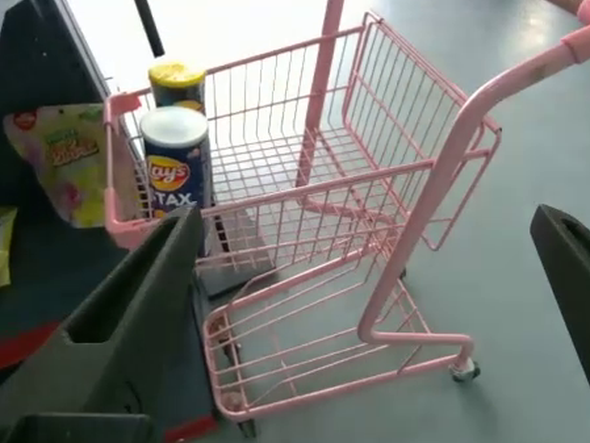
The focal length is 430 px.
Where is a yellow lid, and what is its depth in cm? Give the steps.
Location: (171, 74)
Edges: (149, 74), (204, 74)
Apparent size = 204 - 149 = 55 px
Actual size ≈ 6.4 cm
Distance = focal length · actual size / apparent size = 430 · 6.4 / 55 = 50.0 cm
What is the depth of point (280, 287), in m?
1.192
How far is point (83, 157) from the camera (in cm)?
69.8
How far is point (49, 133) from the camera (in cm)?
67.9
